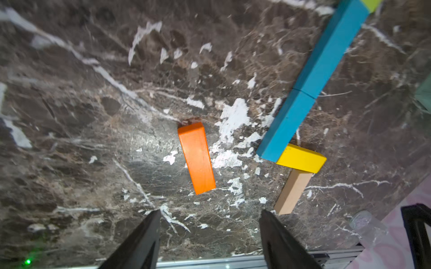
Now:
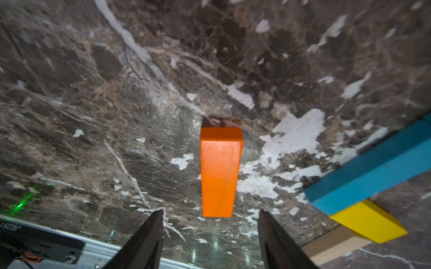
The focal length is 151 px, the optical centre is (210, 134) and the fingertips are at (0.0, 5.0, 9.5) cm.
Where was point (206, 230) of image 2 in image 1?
[204, 213]
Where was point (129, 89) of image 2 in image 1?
[126, 117]
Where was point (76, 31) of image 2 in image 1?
[90, 92]
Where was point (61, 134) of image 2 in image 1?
[80, 164]
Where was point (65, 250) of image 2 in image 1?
out of view
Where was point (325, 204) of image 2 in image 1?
[268, 154]
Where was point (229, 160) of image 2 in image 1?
[199, 143]
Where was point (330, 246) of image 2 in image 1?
[291, 189]
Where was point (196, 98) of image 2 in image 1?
[169, 111]
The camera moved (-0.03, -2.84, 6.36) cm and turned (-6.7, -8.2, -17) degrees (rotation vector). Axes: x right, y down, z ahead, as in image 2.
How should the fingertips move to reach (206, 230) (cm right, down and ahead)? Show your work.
Same point in image 1: (204, 213)
Lens distortion: small
Corrected for the turn = (204, 213) rotated by (6.7, 8.2, 17) degrees = (206, 190)
Parallax in y = 190 - 230 = -40 px
Pixels from centre = 190 - 134 = 56 px
Depth = (focal length × move down - pixels from centre × move ahead) / parallax = (151 × (-2.84) - 56 × 6.36) / (-40) = (-428.84 - 356.16) / (-40) = -785 / (-40) = 19.6 cm
Right of the camera ≈ -0.5 cm
Down from the camera ≈ 11.7 cm
From the fingertips = (right, down, depth) - fingertips = (-0.5, 11.7, 19.6) - (0.0, 5.0, 9.5) = (-0.5, 6.7, 10.1) cm
Between the fingers? no
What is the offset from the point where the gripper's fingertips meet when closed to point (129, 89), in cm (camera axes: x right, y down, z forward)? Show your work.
Same point in image 1: (126, 117)
Lens distortion: small
Corrected for the turn = (126, 117) rotated by (6.7, 8.2, 17) degrees = (161, 81)
Parallax in x = 161 - 129 = 32 px
Pixels from centre = 161 - 210 = -49 px
Depth = (focal length × move right - pixels from centre × move ahead) / parallax = (151 × (-0.03) - (-49) × 6.36) / 32 = (-4.53 - (-311.64)) / 32 = 307.11 / 32 = 9.6 cm
Right of the camera ≈ -5.2 cm
Down from the camera ≈ -2.7 cm
From the fingertips = (right, down, depth) - fingertips = (-5.2, -2.7, 9.6) - (0.0, 5.0, 9.5) = (-5.2, -7.7, 0.1) cm
Between the fingers? no
